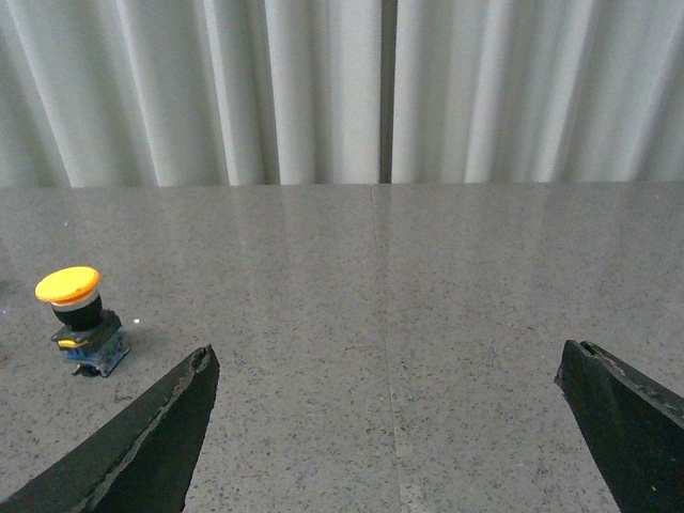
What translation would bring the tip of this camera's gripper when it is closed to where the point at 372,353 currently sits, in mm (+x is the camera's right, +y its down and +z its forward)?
(15, 49, 230)

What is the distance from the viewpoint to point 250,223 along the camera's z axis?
1.772 ft

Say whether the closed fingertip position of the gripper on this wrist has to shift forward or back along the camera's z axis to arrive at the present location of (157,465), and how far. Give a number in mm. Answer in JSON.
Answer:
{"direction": "back", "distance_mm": 27}

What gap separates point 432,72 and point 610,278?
1.206ft

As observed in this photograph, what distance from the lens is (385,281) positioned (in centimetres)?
41.9

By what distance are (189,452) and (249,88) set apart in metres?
0.630

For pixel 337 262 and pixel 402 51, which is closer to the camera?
pixel 337 262

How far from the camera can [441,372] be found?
0.312 meters

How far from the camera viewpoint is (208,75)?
626 mm

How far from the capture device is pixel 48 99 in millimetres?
600

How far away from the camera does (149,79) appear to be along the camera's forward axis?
597 mm

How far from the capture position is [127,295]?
402mm

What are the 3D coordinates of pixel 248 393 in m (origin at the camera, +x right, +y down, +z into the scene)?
(-0.066, 0.092, 0.296)

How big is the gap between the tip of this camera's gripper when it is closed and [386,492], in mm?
172

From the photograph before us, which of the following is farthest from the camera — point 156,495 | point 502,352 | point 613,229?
point 613,229

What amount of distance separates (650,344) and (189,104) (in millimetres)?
643

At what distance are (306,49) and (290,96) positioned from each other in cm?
6.7

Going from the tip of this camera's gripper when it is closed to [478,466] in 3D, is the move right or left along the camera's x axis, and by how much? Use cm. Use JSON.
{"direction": "right", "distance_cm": 7.2}

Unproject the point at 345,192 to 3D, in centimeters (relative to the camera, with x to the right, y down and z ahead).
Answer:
(0.5, -10.1, 62.8)

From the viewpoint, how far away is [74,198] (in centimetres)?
61.9

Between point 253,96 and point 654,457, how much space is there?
660 mm

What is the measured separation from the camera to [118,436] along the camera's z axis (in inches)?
2.71

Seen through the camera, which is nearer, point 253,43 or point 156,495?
point 156,495

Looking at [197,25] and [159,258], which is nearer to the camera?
[159,258]

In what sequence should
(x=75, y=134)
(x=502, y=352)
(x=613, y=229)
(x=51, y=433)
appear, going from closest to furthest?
(x=51, y=433) → (x=502, y=352) → (x=613, y=229) → (x=75, y=134)

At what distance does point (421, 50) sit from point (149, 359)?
514 mm

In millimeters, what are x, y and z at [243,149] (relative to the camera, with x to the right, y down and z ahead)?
(-154, -175, 661)
